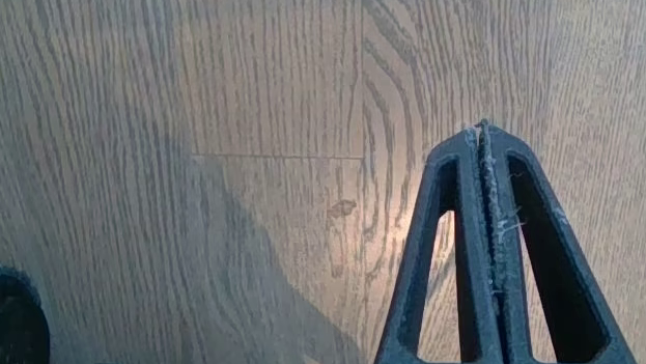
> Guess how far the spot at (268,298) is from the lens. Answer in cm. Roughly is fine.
53 centimeters.
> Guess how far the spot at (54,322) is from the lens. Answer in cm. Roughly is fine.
57 centimeters.
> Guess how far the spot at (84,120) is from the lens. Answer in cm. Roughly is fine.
50 centimeters.
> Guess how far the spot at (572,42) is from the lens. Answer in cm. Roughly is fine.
41 centimeters.
